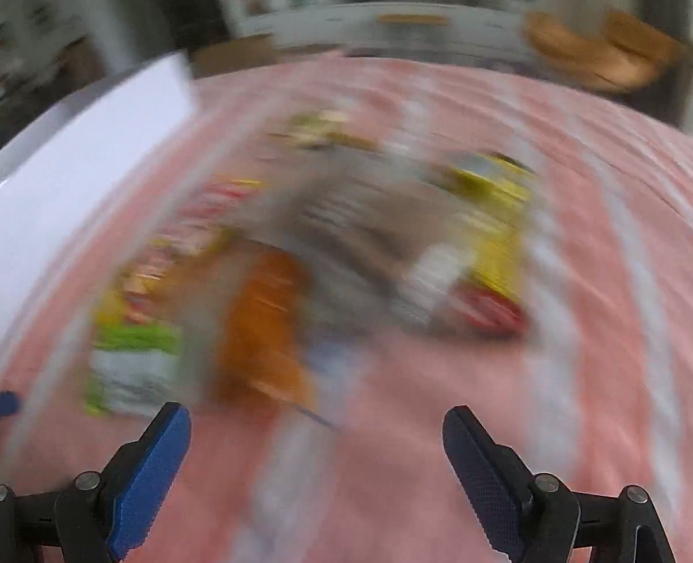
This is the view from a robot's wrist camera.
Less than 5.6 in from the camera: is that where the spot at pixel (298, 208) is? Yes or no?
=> No
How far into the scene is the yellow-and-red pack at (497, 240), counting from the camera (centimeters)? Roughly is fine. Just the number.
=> 19
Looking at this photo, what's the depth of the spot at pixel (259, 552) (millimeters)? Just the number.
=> 109
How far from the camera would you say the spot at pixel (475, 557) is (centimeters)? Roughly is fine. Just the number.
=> 10
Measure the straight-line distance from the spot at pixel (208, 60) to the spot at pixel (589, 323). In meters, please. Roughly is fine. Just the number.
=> 3.02
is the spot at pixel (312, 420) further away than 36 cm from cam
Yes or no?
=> No
